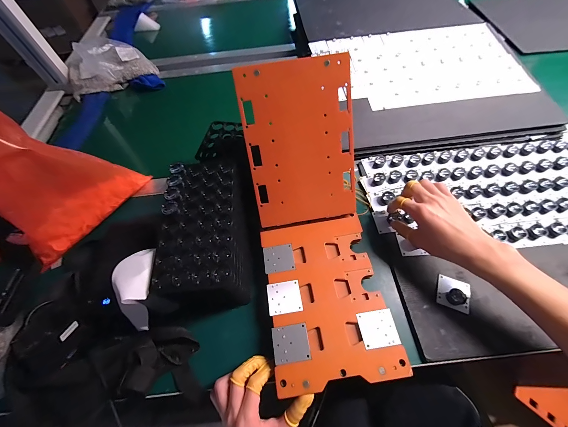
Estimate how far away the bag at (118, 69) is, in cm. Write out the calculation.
Edges: (71, 88), (156, 65)
Real size: about 26.0 cm
Size in pixels = sqrt((156 - 71)^2 + (88 - 65)^2) = 88 px
Focal length: about 240 px
Depth = focal length * real size / size in pixels = 240 * 26.0 / 88 = 70.9 cm
